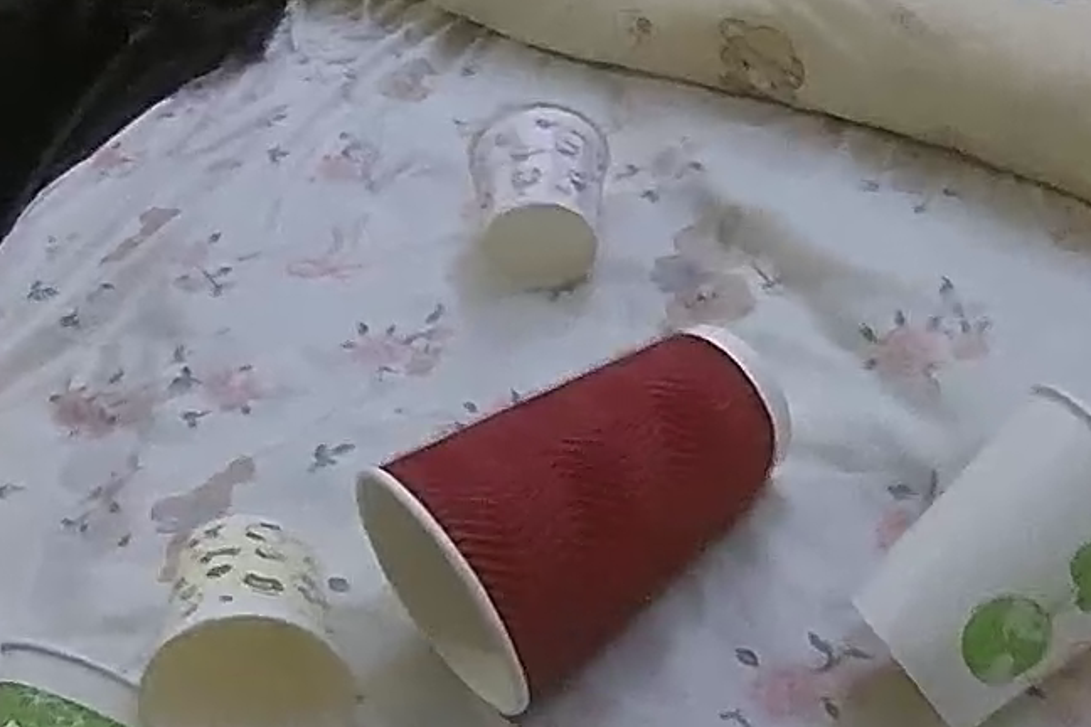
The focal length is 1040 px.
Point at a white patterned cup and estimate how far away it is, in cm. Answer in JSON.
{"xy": [536, 167], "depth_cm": 45.3}
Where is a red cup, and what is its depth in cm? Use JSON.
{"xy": [526, 532], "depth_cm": 28.8}
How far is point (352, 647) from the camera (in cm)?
36.2
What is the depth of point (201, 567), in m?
0.323
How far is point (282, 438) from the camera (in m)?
0.449
